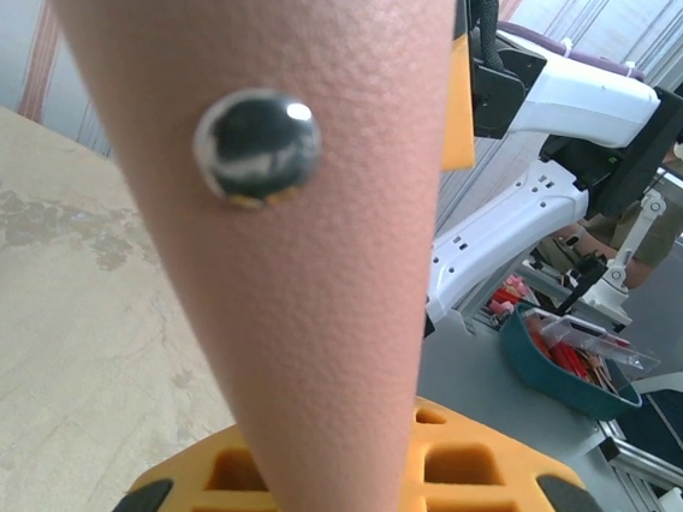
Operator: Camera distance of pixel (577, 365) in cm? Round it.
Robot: 78 cm
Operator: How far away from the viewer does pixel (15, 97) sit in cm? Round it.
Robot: 68 cm
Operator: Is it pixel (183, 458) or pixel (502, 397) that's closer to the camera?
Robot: Pixel (183, 458)
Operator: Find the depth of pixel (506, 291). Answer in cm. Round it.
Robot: 99 cm
